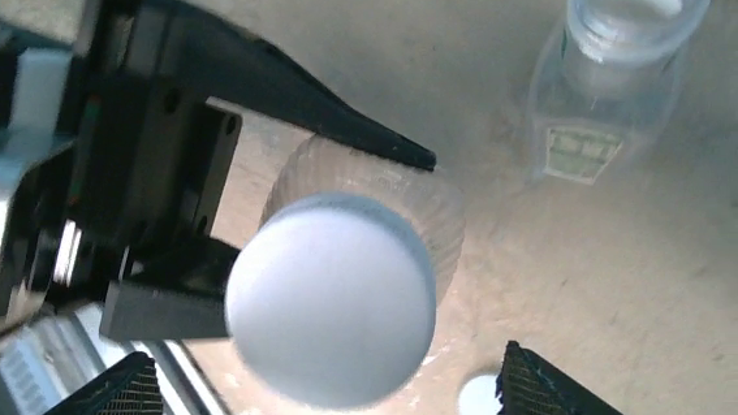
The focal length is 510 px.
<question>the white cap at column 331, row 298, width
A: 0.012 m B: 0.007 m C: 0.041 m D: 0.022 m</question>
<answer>C</answer>
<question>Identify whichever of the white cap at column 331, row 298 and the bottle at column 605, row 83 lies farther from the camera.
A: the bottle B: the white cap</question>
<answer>A</answer>
